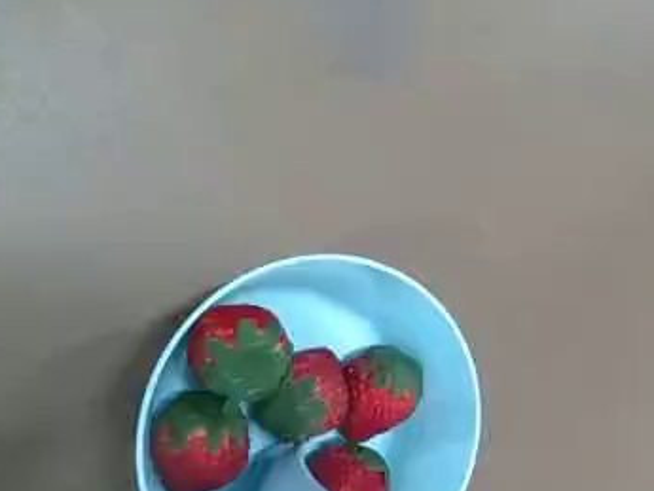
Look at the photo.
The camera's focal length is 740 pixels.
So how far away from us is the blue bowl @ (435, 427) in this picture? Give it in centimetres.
That's 27 cm.
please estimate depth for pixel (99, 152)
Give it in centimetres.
Roughly 25 cm.
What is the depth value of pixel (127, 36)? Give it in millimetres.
About 258 mm from the camera.
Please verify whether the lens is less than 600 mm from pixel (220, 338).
Yes
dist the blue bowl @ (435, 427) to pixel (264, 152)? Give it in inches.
Around 5 in, point to point.
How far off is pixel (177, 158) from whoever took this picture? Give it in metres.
About 0.26 m from the camera.
